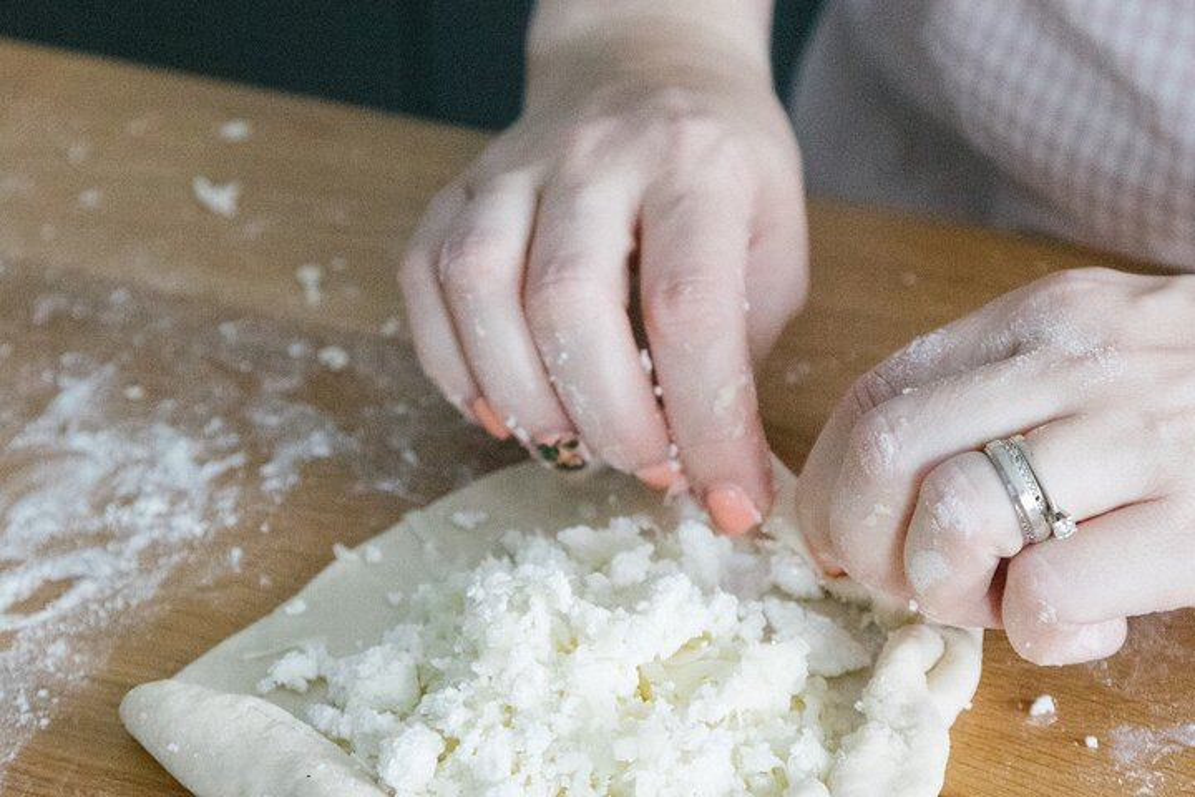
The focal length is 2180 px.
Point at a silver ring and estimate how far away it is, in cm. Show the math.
Location: (1028, 492)
Endpoints: (998, 440), (1058, 538)
Size in the image = √((1058 − 998)² + (538 − 440)²) = 115 px
Actual size ≈ 1.9 cm
Distance from the camera = focal length × actual size ÷ size in the image = 2180 × 1.9 ÷ 115 = 36.0 cm
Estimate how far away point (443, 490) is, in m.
0.458
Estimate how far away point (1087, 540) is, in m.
0.362
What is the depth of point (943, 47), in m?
0.503
